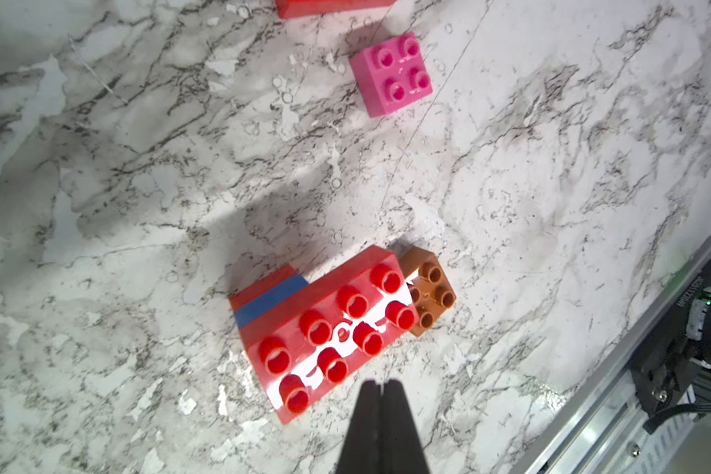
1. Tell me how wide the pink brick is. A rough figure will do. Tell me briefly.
Somewhere near 3cm.
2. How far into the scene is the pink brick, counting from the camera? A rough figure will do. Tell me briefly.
Close to 18cm.
